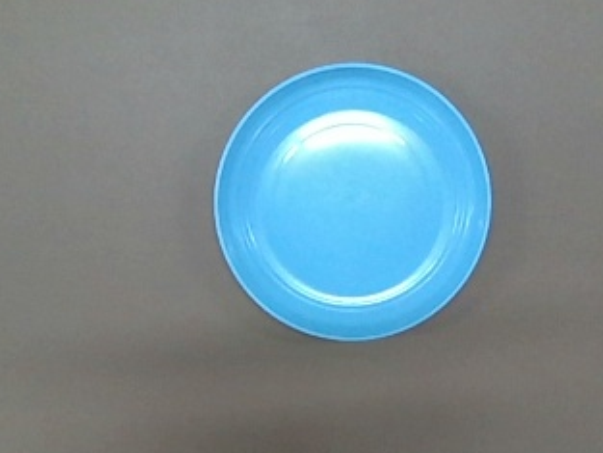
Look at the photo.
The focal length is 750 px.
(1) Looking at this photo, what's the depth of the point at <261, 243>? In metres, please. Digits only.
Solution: 0.555
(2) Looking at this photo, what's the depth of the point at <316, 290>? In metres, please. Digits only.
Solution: 0.560
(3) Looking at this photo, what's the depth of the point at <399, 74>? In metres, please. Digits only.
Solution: 0.529
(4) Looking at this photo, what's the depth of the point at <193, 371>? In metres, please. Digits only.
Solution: 0.573
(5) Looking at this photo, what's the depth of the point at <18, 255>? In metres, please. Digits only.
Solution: 0.568
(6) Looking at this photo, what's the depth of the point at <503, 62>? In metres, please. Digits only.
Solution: 0.554
